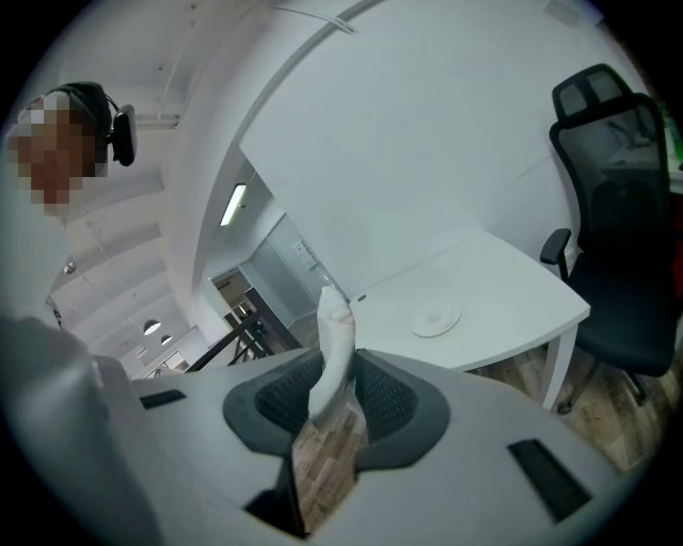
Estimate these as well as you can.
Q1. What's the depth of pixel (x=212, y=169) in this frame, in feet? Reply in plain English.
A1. Approximately 3.4 ft.

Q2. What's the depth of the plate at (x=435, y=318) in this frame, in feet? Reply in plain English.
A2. Approximately 1.3 ft.

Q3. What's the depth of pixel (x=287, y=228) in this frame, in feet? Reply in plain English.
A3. Approximately 12.1 ft.

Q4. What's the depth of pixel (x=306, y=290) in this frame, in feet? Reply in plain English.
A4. Approximately 14.2 ft.

